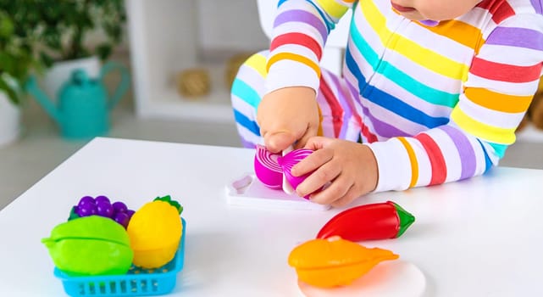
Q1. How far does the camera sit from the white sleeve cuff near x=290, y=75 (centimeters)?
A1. 133.2 centimeters

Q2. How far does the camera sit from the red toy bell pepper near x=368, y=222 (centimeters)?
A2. 109.7 centimeters

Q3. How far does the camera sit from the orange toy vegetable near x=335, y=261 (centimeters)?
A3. 100.4 centimeters

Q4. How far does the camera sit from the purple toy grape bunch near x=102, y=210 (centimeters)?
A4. 106.8 centimeters

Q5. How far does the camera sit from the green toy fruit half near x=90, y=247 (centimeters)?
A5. 99.1 centimeters

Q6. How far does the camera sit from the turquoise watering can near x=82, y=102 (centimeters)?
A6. 262.0 centimeters

